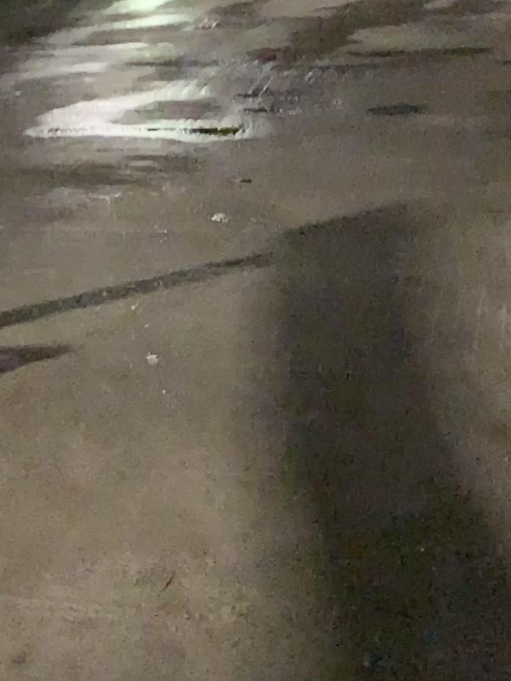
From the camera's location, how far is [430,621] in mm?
2062

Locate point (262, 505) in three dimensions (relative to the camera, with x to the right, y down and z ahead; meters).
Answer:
(0.01, 0.32, 2.42)

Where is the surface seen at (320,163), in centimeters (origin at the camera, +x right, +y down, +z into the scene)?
(25, -69, 475)

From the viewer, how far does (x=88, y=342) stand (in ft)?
10.5

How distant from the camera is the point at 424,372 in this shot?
2870 mm

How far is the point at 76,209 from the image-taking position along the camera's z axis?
14.3 ft

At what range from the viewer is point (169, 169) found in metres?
4.84

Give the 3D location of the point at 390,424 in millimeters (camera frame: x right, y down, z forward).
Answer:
(287, 177, 2662)

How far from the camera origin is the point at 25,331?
330 centimetres

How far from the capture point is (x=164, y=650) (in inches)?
80.5

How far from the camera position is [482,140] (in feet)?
16.1

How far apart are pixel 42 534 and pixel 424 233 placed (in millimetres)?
1834

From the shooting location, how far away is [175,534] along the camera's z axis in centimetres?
236
